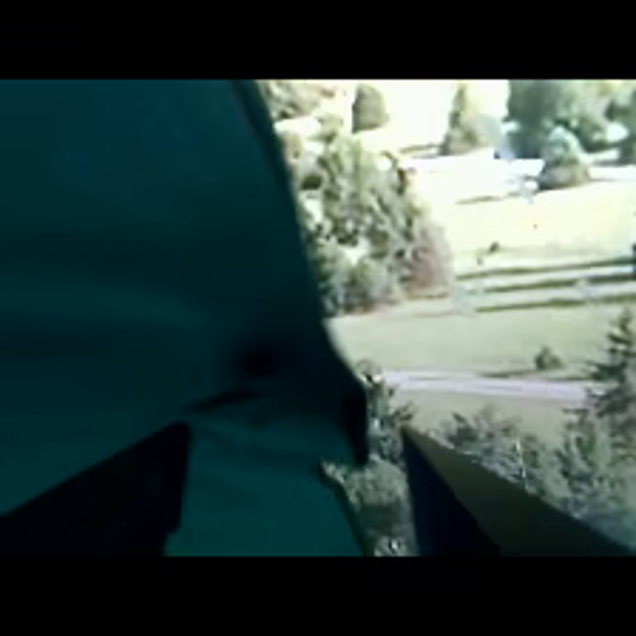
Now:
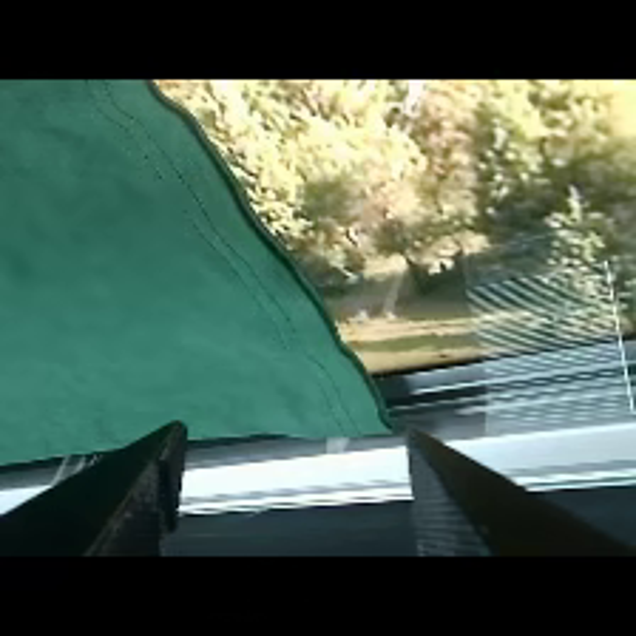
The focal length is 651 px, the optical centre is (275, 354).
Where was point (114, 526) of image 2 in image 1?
on the gripper
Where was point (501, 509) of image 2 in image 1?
on the gripper
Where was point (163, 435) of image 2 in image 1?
on the gripper
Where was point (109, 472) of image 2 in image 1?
on the gripper
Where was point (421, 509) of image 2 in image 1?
on the gripper
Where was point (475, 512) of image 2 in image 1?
on the gripper
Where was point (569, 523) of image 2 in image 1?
on the gripper
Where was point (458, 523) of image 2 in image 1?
on the gripper
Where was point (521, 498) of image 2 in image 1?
on the gripper
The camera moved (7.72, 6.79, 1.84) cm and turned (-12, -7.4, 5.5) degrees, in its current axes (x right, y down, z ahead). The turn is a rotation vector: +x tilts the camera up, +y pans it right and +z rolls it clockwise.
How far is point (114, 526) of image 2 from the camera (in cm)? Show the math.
In image 1: it moves with the camera, so can't triangulate
Depth ≈ 12.0 cm
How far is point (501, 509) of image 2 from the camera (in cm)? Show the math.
In image 1: it moves with the camera, so can't triangulate
Depth ≈ 11.5 cm
